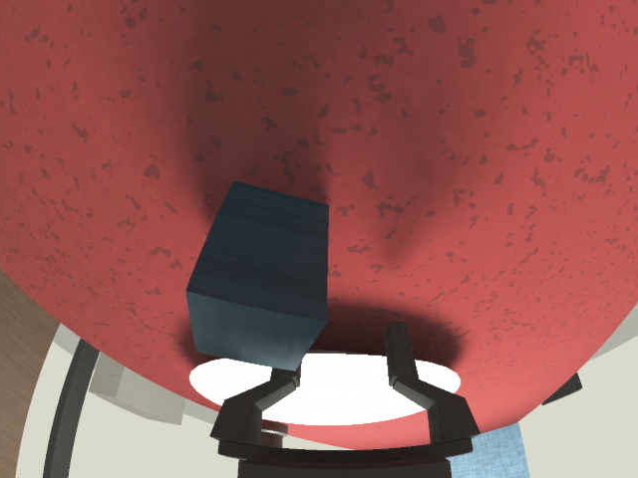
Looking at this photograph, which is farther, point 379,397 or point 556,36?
point 379,397

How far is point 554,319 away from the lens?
0.556 feet

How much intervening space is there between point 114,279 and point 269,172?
12.9 centimetres

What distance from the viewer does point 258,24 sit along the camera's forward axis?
0.206 feet

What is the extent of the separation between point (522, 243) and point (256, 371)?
0.693 ft

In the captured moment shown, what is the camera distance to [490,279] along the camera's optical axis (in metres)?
0.13

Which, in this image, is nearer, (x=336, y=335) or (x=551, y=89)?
(x=551, y=89)

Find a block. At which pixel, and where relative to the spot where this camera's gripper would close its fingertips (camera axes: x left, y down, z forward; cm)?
[261, 279], offset (2.5, -3.0, -4.8)

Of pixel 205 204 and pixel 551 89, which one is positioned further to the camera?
pixel 205 204

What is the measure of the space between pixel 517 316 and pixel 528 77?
16.1 cm

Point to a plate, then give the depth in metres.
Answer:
[324, 387], 0.242 metres

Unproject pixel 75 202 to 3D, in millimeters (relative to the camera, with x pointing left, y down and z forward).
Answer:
(120, -17, 107)

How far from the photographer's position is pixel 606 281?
5.38 inches

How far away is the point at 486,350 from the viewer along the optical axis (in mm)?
199

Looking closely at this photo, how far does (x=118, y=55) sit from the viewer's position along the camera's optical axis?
2.56 inches

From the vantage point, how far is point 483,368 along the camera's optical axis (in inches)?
9.17

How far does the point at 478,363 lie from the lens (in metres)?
0.22

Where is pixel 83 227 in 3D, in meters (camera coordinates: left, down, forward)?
(0.125, -0.006, 0.118)

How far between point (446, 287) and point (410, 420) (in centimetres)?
39.6
